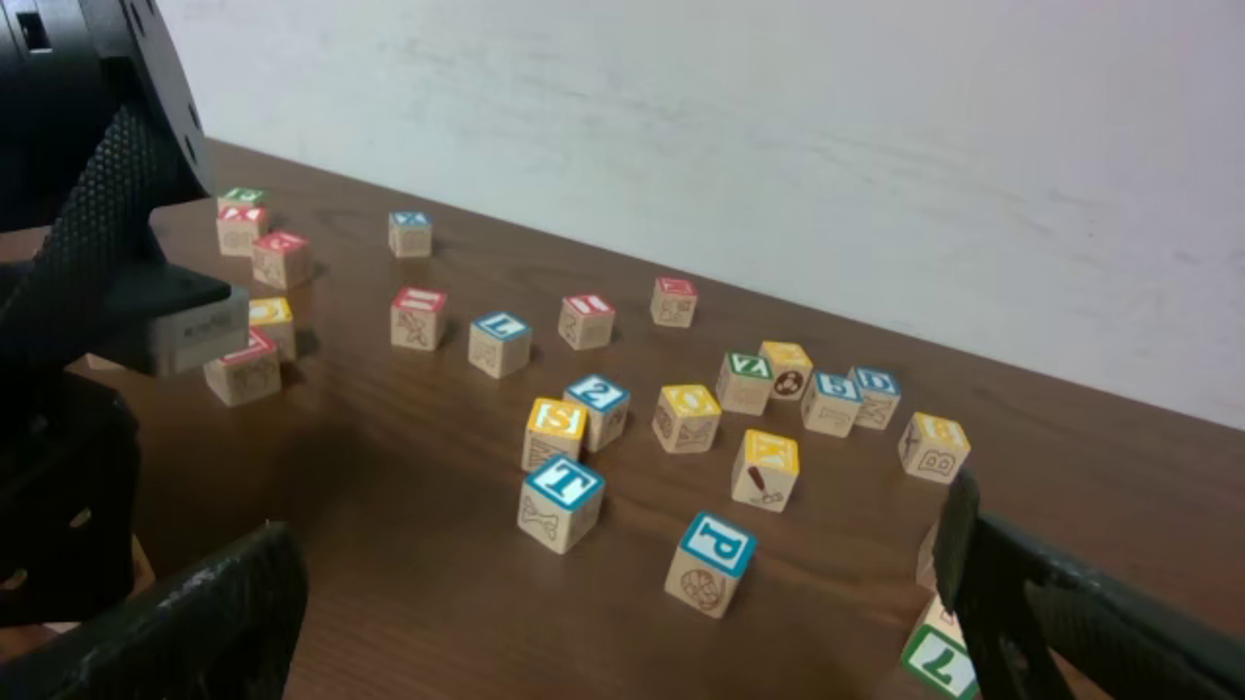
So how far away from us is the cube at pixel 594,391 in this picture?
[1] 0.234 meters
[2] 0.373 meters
2
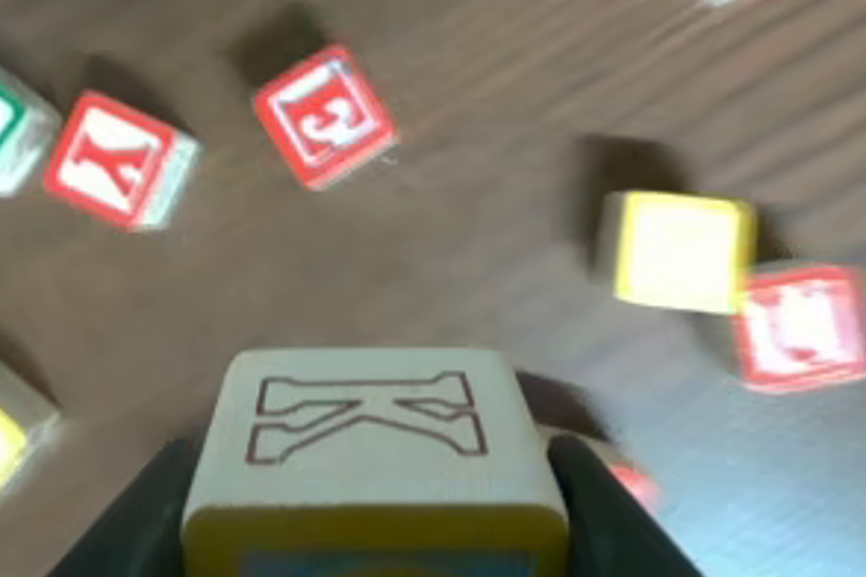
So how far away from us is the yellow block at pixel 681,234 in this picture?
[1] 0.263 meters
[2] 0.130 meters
1
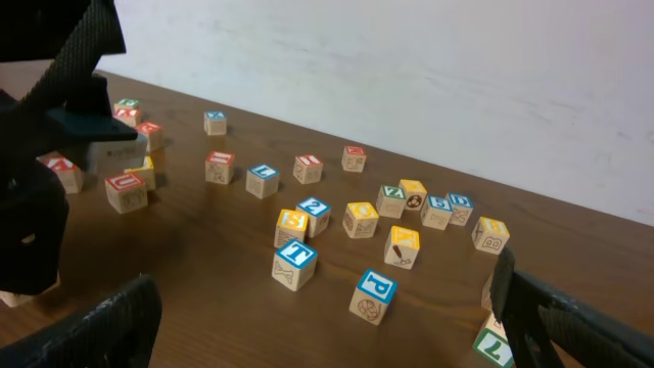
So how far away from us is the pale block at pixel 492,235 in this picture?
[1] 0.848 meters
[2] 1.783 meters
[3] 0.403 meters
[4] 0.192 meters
3
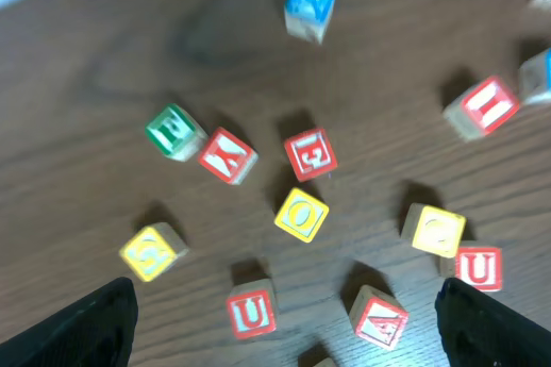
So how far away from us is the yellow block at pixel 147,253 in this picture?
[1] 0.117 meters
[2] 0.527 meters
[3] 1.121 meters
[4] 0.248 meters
4
